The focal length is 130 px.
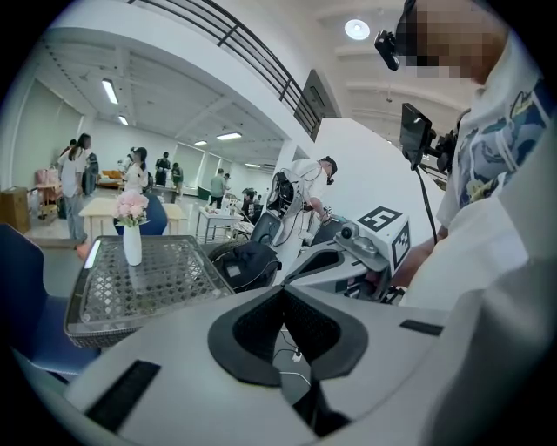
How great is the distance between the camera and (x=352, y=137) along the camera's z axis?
106.84 inches

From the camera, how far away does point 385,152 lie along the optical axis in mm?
2371

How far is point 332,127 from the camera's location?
2950 mm

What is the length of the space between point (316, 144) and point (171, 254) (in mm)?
3750

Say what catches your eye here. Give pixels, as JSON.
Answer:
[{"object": "vase", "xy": [132, 245]}]

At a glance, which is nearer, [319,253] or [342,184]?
[319,253]

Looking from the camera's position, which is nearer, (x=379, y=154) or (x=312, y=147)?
(x=379, y=154)

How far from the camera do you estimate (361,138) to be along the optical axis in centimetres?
261.7

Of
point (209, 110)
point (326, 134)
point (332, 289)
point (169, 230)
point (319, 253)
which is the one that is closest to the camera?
point (332, 289)

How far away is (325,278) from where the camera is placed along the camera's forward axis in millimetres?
138

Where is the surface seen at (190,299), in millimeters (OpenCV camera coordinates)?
(-356, 308, 416)

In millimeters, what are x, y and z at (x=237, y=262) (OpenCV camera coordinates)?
(-324, 311, 939)

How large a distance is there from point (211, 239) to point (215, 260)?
5.270ft

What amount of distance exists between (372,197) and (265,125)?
2.929 metres

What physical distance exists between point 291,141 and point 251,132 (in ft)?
4.924

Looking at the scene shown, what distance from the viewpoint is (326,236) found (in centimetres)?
232.6

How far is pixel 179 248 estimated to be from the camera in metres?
0.663

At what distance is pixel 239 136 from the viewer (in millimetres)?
2916
